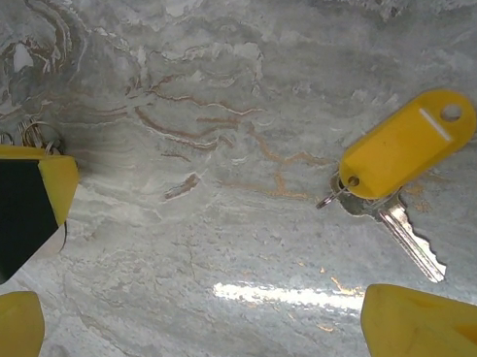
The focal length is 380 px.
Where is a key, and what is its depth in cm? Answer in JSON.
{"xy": [387, 210], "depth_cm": 14.3}
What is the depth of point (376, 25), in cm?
13.7
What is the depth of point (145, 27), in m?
0.194
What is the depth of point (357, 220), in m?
0.150
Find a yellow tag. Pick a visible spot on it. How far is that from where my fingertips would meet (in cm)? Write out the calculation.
Where the fingertips would meet: at (201, 305), depth ≈ 9.3 cm
Yellow tag: at (434, 125), depth ≈ 12.9 cm
Forward = object depth − fingertip depth = 12.9 − 9.3 = 3.6 cm
Right of the fingertips ≈ 8.0 cm
Down from the fingertips ≈ -4.8 cm
Total distance = √(forward² + right² + down²) = √(3.6² + 8.0² + (-4.8)²) = 10.0 cm
